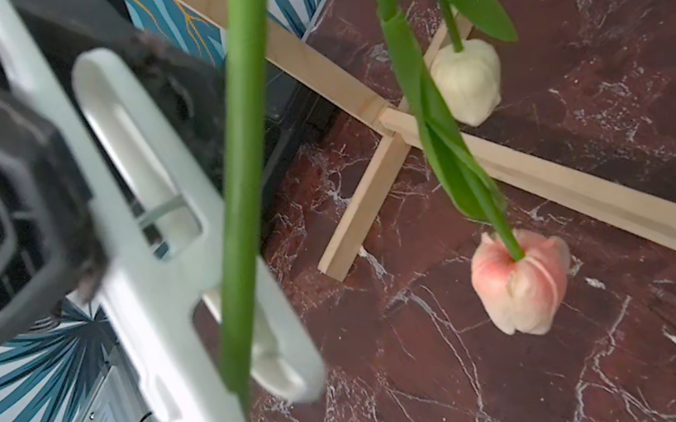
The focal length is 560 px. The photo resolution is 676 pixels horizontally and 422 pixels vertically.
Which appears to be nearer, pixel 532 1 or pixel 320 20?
pixel 532 1

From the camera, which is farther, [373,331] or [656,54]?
[373,331]

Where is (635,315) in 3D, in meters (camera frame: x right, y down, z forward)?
(0.160, 0.052, 0.363)

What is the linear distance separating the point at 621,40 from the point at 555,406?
9.06 inches

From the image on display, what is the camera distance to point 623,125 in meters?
0.403

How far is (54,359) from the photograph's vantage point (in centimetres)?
71.8

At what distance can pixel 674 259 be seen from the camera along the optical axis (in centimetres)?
36.0

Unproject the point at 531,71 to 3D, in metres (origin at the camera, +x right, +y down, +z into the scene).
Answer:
(0.140, -0.101, 0.460)

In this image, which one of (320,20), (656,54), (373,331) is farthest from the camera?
(320,20)

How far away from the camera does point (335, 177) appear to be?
1.868ft

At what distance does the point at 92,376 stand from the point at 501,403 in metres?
0.591

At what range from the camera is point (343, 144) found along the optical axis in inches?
22.79

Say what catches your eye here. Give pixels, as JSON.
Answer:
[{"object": "pink tulip", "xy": [521, 280]}, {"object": "white clothespin", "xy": [156, 263]}, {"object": "cream-white tulip", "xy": [464, 79]}]

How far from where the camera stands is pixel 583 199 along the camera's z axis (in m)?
0.357

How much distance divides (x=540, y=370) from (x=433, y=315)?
0.083 meters

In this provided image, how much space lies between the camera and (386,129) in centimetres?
49.2

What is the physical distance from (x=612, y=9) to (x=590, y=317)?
0.666 feet

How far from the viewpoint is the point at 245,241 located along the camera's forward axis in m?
0.073
